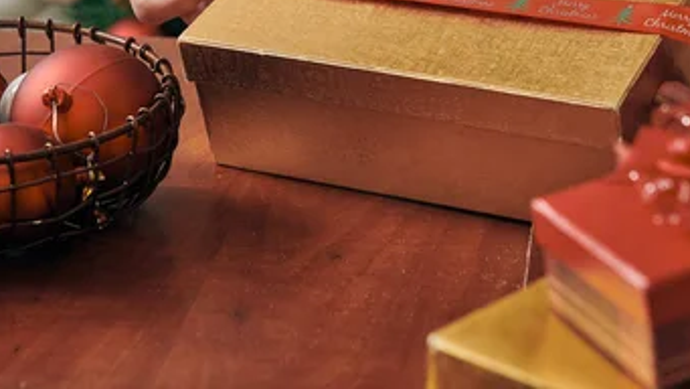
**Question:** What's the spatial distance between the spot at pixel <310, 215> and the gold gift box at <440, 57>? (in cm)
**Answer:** About 12.8 cm, straight-line.

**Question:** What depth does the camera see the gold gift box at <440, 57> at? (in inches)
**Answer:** Estimated at 51.2 in.

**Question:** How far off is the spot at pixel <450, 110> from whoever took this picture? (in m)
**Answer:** 1.291 m.

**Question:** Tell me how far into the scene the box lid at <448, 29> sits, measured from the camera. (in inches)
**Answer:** Roughly 52.1 in.

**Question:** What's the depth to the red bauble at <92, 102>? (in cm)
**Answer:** It's 126.8 cm away.

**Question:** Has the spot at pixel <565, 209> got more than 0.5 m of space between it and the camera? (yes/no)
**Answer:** yes

